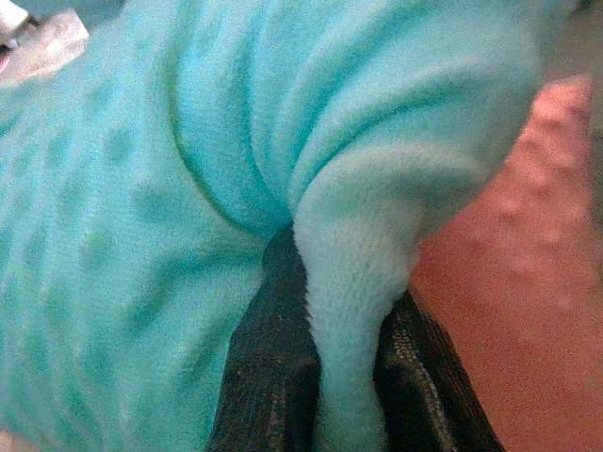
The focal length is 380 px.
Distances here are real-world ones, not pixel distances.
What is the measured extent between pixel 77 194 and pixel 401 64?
0.281 feet

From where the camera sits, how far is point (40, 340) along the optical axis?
0.338ft

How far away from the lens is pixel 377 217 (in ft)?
0.20

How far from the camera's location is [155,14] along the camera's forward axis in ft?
0.34

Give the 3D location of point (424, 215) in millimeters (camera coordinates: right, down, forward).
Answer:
(20, -1, 64)

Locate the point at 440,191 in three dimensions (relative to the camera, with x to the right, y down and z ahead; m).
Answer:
(0.022, -0.005, 0.063)

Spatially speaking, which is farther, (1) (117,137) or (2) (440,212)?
(1) (117,137)

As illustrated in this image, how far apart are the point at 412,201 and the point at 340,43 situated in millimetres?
32

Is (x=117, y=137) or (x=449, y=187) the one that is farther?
(x=117, y=137)

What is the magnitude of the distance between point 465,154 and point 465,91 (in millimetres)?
10

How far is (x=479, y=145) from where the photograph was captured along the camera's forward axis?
2.52 inches

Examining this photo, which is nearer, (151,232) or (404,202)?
(404,202)

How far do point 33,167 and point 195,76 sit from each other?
0.07 meters

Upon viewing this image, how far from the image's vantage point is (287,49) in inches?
3.05

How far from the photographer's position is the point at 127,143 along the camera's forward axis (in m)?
0.10

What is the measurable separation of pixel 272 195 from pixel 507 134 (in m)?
0.05

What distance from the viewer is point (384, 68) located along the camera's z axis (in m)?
0.07

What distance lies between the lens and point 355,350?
59 mm

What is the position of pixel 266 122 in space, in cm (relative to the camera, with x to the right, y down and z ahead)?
(-0.8, -2.2, 8.4)

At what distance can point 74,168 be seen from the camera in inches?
4.03
